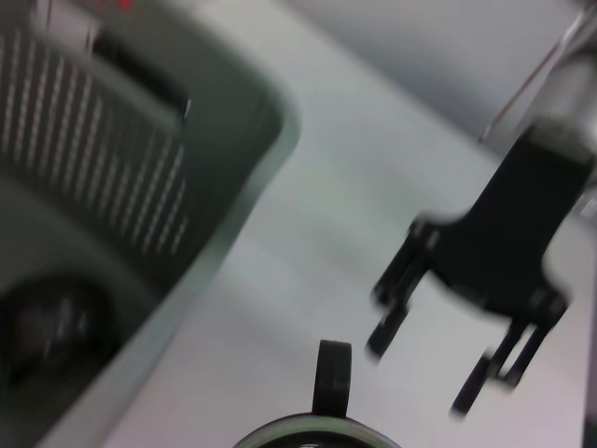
Please verify whether the lens is less than 0.3 meters from pixel x=363, y=139. no
Pixel x=590, y=217 from pixel x=127, y=63, distance? 0.638 meters
Find the depth of pixel x=127, y=63. 0.357 meters
I'd like the distance from the camera to pixel x=103, y=395. 0.196 meters
which one is more distant pixel x=590, y=217 or pixel x=259, y=251 pixel x=590, y=217
Range to pixel x=440, y=233? 0.306 meters
